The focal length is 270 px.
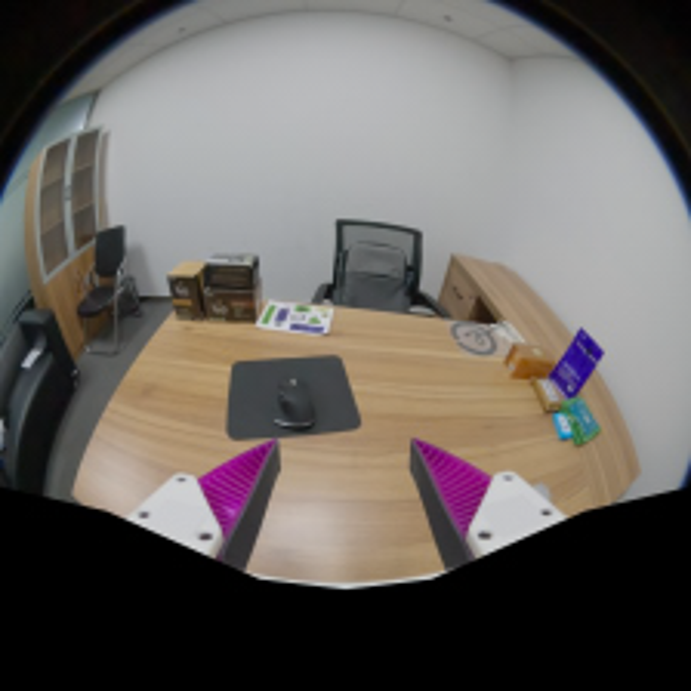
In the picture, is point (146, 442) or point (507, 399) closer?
point (146, 442)

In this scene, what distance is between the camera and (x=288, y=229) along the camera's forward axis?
169.3 centimetres

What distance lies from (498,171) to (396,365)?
1.717 m

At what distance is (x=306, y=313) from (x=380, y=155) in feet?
4.222

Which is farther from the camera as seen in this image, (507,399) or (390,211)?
(390,211)

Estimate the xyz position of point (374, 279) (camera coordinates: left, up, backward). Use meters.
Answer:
(-0.123, 0.279, -1.130)

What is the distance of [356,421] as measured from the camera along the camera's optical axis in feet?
1.664

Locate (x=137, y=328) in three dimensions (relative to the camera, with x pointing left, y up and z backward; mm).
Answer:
(1715, 130, -1718)

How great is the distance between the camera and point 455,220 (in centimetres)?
162.2

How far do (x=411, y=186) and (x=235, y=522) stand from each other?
72.86 inches

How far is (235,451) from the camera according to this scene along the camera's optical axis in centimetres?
42.1

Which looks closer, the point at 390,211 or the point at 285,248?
the point at 390,211

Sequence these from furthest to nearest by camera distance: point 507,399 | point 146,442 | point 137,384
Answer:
point 507,399
point 137,384
point 146,442

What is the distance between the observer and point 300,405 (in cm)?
49.9

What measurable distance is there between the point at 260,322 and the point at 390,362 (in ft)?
1.193

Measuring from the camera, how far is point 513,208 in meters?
1.362

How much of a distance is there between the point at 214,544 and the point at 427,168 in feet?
6.208

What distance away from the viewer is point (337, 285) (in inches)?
45.63

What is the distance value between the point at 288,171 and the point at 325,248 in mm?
604

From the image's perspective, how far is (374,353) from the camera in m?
0.676

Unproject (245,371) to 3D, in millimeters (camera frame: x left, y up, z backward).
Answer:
(223, -60, -569)

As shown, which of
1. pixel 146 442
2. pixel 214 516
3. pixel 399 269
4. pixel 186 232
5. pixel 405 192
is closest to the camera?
pixel 214 516

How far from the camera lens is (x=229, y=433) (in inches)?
17.49
